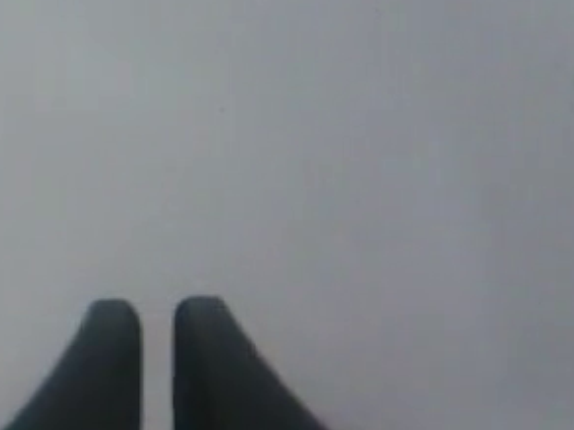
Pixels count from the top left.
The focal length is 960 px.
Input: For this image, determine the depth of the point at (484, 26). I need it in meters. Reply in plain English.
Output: In this image, the depth of the point at (484, 26) is roughly 0.643 meters.
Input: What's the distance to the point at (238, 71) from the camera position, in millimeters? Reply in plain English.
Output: The range from the camera to the point at (238, 71) is 667 millimeters.
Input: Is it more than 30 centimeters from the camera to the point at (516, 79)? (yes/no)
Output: yes
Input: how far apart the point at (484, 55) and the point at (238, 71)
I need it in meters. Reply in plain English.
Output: From the point at (484, 55) to the point at (238, 71) it is 0.161 meters.
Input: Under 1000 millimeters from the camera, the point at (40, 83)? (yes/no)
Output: yes
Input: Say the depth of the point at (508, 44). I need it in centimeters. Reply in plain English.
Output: Looking through the camera, the point at (508, 44) is about 64.6 centimeters away.
